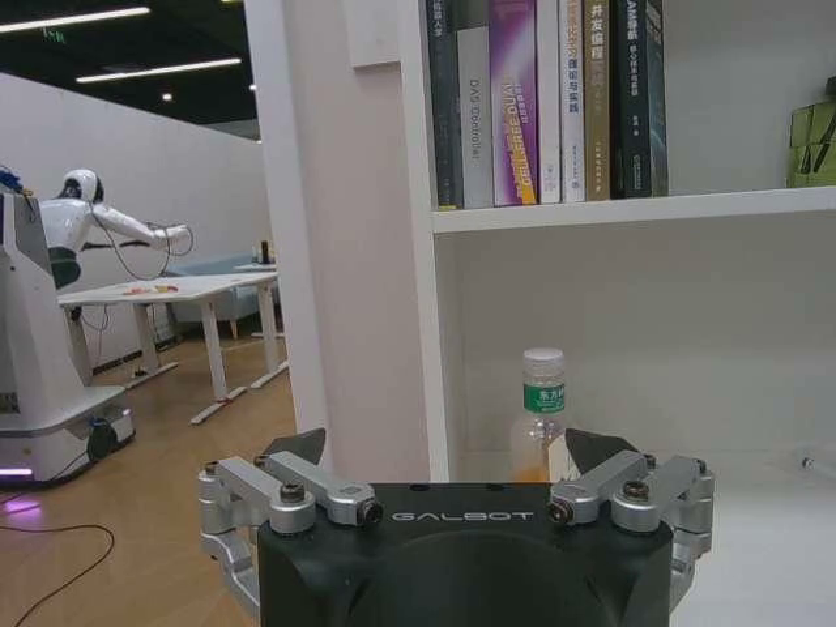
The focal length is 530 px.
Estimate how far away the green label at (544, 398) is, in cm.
50.3
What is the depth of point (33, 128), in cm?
342.0
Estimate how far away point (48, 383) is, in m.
2.207
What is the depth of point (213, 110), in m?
5.382
